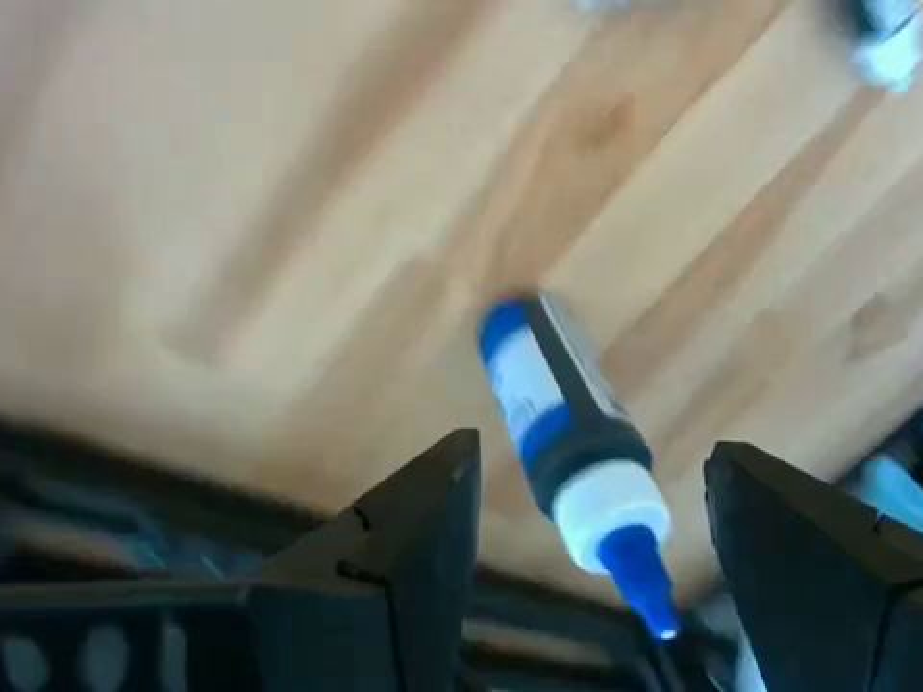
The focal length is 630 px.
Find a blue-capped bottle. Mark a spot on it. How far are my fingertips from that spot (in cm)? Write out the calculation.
Where the fingertips would meet: at (601, 461), depth ≈ 11.0 cm
Blue-capped bottle: at (568, 452), depth ≈ 17.4 cm
Ahead = object depth - fingertip depth = 17.4 - 11.0 = 6.4 cm
Right of the fingertips ≈ -0.3 cm
Down from the fingertips ≈ 0.9 cm
Straight-line distance = sqrt(ahead^2 + right^2 + down^2) = sqrt(6.4^2 + (-0.3)^2 + 0.9^2) = 6.5 cm
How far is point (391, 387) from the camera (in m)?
0.245
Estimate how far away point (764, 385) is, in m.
0.328
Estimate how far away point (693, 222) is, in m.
0.253
